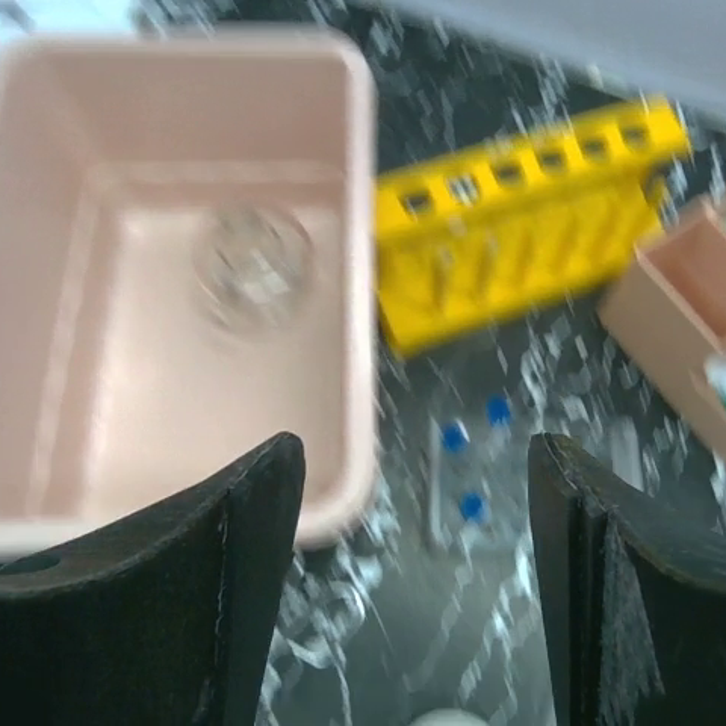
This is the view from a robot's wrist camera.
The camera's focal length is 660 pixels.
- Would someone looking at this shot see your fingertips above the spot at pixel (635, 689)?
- Yes.
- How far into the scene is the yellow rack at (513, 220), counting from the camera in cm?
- Close to 42.9 cm.
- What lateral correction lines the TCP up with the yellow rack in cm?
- My estimate is 5.4 cm right.
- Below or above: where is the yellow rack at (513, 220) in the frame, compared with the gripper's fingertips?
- In the frame, the yellow rack at (513, 220) is above the gripper's fingertips.
